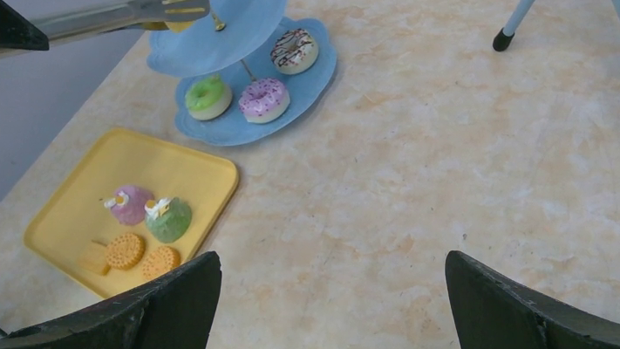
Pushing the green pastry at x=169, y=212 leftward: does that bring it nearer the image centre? no
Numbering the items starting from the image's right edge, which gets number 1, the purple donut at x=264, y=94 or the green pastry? the purple donut
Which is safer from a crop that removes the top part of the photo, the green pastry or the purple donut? the green pastry
